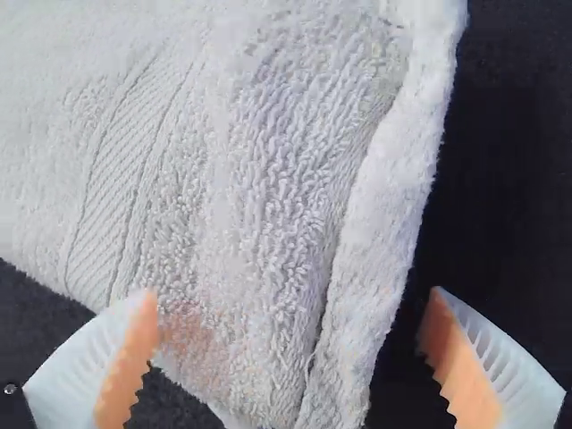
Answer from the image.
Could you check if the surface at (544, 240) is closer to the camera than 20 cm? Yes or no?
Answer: Yes
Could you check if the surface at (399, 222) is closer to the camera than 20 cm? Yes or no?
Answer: Yes
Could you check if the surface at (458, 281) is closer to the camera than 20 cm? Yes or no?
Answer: Yes
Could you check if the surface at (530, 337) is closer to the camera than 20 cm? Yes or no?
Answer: Yes
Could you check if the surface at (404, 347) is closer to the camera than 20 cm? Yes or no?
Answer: Yes
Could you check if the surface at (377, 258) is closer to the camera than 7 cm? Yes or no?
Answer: No
